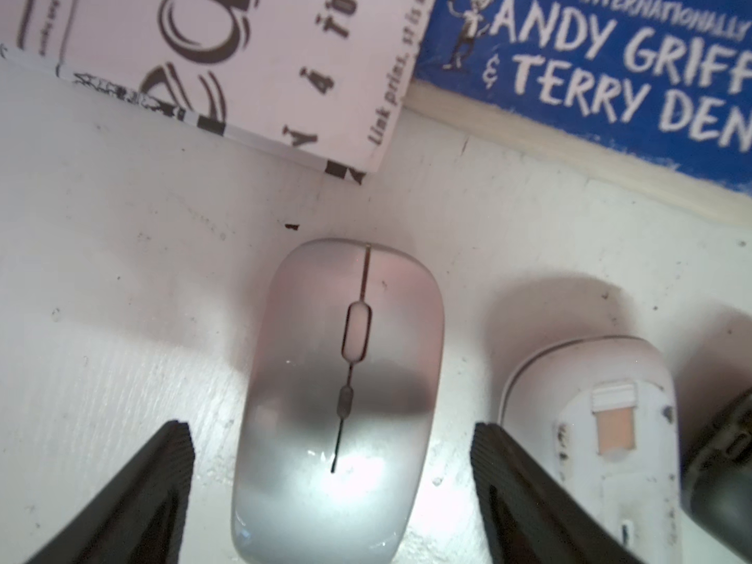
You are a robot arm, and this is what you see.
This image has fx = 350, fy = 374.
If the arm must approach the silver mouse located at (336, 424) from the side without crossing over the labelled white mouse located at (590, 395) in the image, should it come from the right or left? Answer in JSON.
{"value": "left"}
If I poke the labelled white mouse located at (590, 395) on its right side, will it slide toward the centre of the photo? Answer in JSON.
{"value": "yes"}
